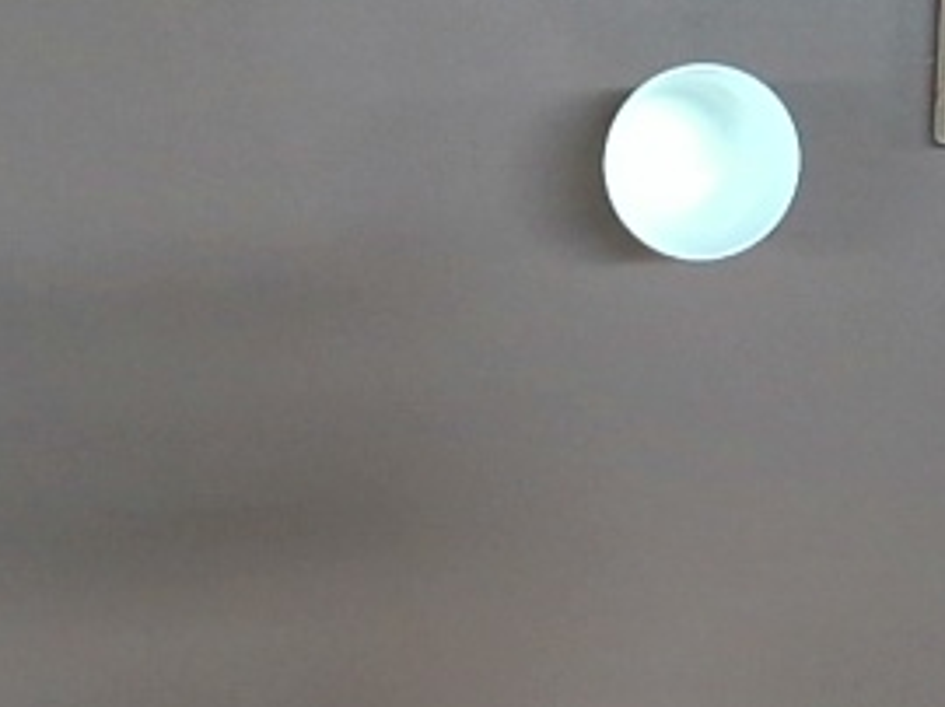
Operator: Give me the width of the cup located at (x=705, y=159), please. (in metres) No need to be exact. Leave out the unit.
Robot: 0.08
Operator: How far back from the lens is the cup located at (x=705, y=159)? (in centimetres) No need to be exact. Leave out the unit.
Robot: 56
